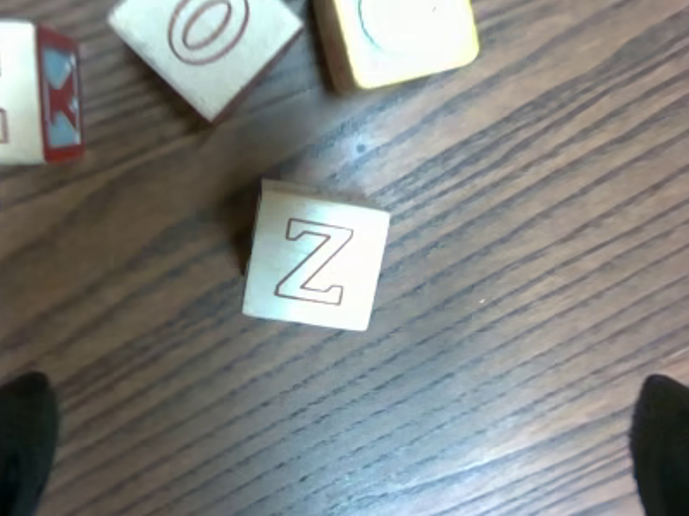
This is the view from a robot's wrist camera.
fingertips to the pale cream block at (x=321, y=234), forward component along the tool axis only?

4.2 centimeters

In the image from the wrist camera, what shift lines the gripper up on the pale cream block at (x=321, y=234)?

Left: 0.3 centimeters; up: 1.0 centimeters

